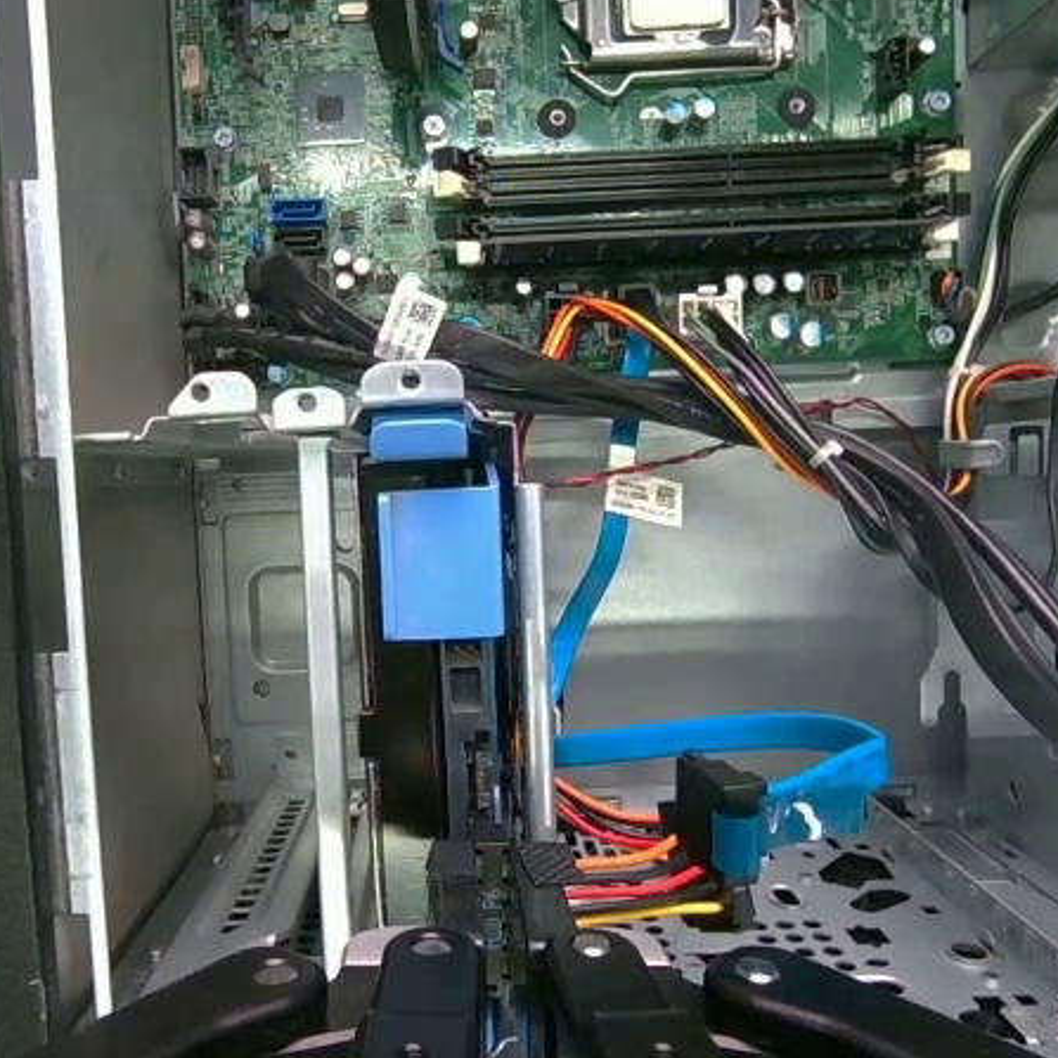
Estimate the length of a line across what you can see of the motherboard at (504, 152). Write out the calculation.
True size ≈ 23.9 cm
Endpoints: (181, 152), (964, 152)
Apparent size = 964 - 181 = 783 px
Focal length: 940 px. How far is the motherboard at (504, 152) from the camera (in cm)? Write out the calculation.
Depth = focal length * true size / apparent size = 940 * 23.9 / 783 = 28.7 cm
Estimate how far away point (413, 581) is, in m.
0.162
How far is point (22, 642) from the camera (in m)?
0.149
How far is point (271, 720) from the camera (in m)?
0.315
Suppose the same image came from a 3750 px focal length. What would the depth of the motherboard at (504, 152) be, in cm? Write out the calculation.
Depth = focal length * true size / apparent size = 3750 * 23.9 / 783 = 114.5 cm
